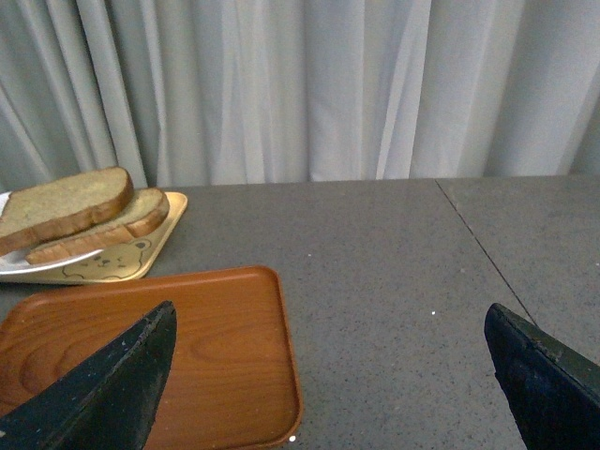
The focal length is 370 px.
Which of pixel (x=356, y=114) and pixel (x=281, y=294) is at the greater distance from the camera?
pixel (x=356, y=114)

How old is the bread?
Can't tell from the photo

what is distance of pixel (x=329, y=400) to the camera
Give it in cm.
33.2 centimetres

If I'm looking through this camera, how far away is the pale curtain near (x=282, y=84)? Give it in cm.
60.9 centimetres

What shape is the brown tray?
Rectangular with rounded corners

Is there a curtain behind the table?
Yes, a curtain hangs behind the table.

